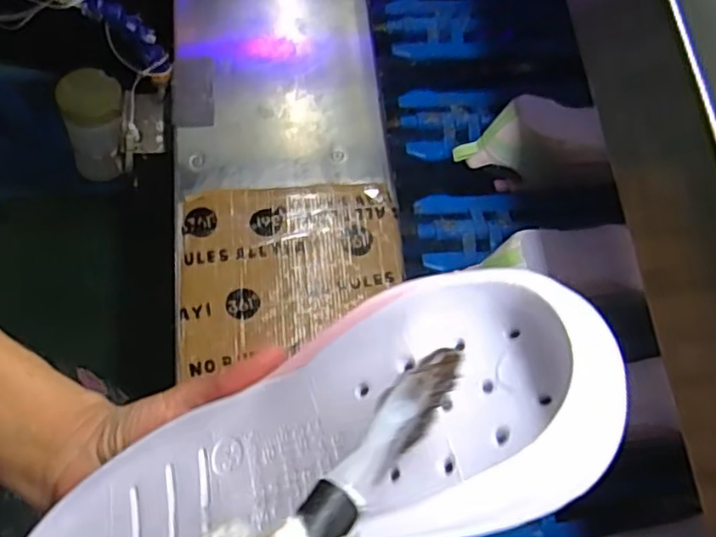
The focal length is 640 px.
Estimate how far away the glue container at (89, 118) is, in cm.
77.1
